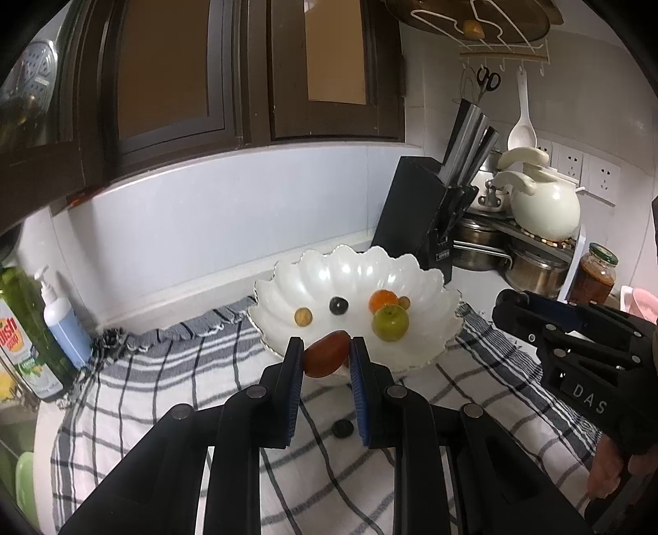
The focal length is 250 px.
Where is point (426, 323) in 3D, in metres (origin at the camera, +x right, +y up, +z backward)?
(0.144, -0.063, -0.339)

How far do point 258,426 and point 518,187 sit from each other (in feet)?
1.476

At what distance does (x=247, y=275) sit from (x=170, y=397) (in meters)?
0.244

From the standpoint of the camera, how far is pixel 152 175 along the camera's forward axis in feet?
0.936

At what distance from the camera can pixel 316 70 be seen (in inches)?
15.39

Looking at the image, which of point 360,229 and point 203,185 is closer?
point 203,185

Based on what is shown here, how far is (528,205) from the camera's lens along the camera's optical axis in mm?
327

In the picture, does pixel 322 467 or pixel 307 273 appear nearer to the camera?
pixel 322 467

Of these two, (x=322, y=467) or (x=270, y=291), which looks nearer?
(x=322, y=467)

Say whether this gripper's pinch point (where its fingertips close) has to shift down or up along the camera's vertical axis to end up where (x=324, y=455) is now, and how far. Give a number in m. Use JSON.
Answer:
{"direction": "down", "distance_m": 0.139}

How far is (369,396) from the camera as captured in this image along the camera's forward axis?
7.5 cm

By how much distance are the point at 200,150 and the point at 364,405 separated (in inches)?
20.02

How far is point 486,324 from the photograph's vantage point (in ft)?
1.147

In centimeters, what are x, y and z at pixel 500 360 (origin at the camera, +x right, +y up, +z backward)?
(24.8, -11.5, -28.4)

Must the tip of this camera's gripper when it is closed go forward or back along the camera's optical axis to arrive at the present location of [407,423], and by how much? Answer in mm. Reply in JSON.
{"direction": "back", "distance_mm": 71}

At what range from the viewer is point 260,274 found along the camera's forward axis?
44.0cm

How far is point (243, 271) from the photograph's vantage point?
1.408ft

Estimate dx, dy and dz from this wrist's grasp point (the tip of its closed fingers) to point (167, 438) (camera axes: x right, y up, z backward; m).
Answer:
(-0.043, -0.009, 0.081)

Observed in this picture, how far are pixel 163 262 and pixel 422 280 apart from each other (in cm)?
42.1

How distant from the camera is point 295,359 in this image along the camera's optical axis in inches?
3.88

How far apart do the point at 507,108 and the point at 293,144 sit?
0.479 m

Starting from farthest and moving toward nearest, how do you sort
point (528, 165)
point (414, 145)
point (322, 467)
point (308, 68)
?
1. point (414, 145)
2. point (308, 68)
3. point (528, 165)
4. point (322, 467)

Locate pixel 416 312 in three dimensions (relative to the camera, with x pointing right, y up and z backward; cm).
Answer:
(13.8, -5.0, -36.6)

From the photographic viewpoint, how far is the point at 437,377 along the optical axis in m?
0.280

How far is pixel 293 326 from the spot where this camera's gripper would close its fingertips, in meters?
0.235

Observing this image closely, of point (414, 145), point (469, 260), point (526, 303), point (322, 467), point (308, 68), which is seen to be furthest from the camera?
point (414, 145)
